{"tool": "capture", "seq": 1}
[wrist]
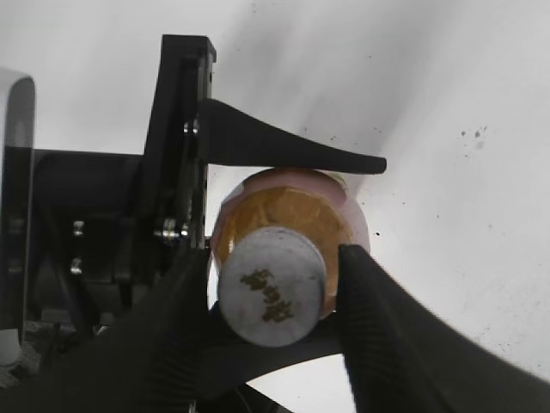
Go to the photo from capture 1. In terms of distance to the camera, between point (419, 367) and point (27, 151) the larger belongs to point (27, 151).
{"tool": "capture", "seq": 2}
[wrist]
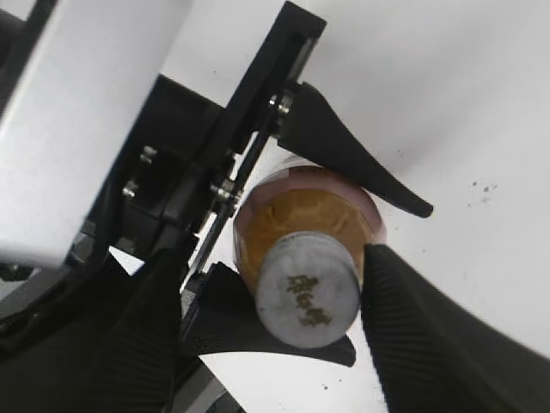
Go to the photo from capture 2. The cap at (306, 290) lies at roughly 4.4 inches from the camera.
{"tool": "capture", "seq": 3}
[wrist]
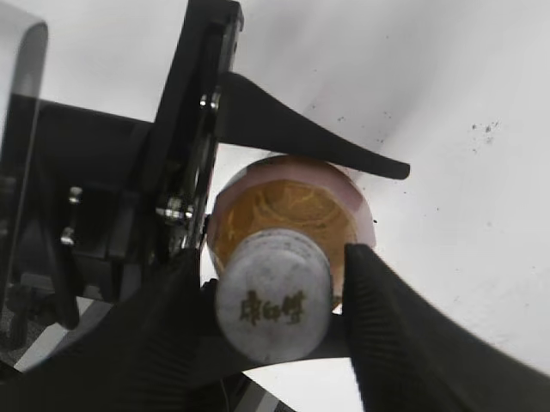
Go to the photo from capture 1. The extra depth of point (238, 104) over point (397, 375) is 9.8 inches.
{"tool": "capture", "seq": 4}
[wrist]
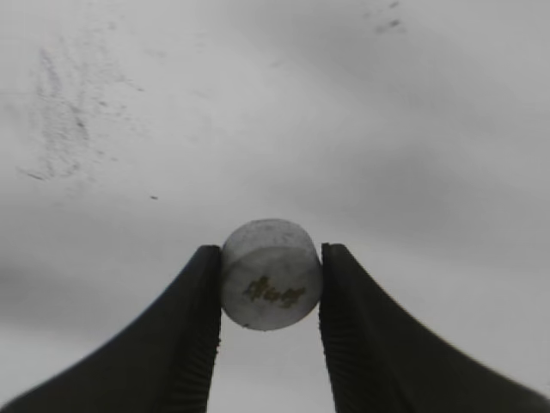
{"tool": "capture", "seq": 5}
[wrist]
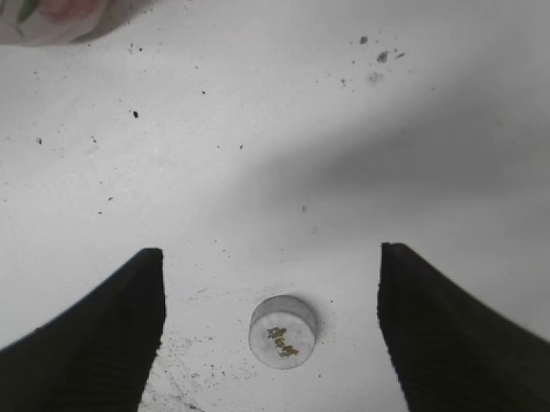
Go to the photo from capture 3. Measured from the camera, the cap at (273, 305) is 3.8 inches away.
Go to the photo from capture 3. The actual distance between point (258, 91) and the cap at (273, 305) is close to 2.8 inches.
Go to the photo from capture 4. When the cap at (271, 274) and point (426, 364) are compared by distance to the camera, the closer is point (426, 364).
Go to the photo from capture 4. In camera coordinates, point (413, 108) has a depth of 9.0 inches.
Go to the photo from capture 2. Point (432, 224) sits 12.7 inches from the camera.
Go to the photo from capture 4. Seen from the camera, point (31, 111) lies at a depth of 8.8 inches.
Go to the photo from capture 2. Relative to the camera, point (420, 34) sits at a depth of 12.0 inches.
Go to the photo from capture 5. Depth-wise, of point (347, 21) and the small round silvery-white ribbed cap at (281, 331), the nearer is point (347, 21).
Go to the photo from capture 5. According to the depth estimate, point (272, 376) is 7.8 inches from the camera.
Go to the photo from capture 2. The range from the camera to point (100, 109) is 3.1 inches.
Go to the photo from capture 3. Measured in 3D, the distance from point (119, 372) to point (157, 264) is 3.1 inches.
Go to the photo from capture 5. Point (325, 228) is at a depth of 6.9 inches.
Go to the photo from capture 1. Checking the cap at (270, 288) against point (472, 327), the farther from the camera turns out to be point (472, 327).
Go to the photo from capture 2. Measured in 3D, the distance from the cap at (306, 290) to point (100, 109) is 2.6 inches.
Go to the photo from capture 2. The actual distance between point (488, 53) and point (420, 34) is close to 1.9 inches.
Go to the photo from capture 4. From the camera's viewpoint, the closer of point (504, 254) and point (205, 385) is point (205, 385).
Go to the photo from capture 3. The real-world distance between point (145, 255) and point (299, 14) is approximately 8.8 inches.
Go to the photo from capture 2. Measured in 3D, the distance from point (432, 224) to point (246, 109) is 8.8 inches.
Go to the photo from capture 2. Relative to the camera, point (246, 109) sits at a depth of 5.8 inches.
